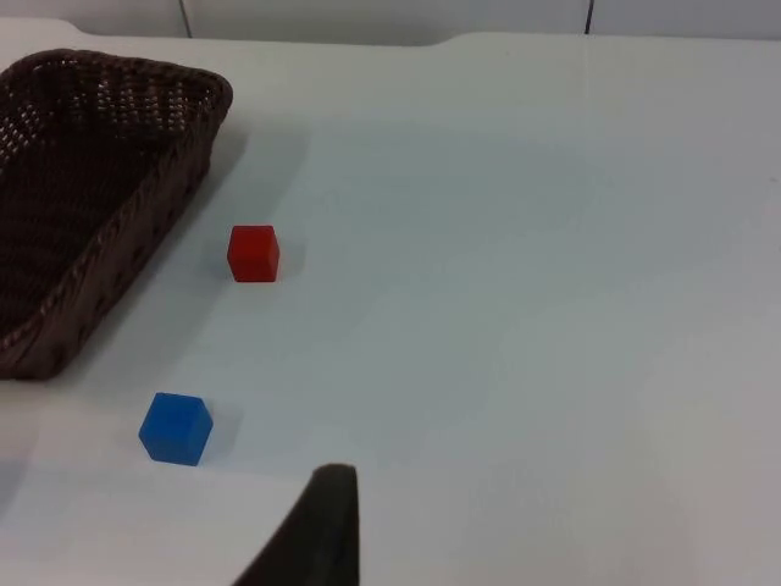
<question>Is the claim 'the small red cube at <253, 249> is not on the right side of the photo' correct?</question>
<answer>yes</answer>
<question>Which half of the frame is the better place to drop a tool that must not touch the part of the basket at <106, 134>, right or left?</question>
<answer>right</answer>
